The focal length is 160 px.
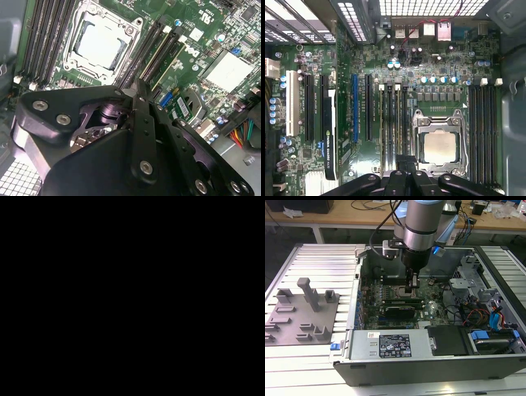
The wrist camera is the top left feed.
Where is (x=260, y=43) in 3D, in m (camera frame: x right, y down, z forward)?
(0.158, -0.065, 0.194)

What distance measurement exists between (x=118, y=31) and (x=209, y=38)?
0.357 ft

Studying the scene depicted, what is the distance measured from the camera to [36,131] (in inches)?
2.72

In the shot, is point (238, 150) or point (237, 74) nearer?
point (237, 74)

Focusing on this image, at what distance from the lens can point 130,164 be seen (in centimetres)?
6.4

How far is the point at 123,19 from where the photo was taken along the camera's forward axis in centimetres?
18.1

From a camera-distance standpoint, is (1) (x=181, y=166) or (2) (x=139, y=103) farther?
(2) (x=139, y=103)

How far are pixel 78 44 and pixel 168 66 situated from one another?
111 millimetres

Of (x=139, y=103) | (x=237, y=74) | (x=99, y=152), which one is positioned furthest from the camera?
(x=237, y=74)

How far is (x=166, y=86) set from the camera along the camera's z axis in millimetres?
227

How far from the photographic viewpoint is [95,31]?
185mm

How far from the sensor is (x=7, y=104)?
24.9 cm

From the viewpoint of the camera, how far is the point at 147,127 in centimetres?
9.2

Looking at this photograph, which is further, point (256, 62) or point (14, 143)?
point (256, 62)

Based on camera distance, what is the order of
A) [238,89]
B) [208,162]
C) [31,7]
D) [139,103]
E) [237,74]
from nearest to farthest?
[208,162] < [139,103] < [31,7] < [237,74] < [238,89]

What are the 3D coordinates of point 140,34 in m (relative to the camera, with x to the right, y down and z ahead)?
(0.013, -0.074, 0.191)

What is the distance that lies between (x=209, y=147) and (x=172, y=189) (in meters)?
0.056

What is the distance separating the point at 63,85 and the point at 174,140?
182mm

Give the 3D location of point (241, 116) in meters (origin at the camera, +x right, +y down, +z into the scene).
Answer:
(0.160, 0.028, 0.229)

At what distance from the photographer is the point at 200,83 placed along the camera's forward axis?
0.223 m

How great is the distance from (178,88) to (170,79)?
0.059 feet

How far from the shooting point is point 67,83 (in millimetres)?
221

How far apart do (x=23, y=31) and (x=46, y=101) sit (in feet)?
0.539
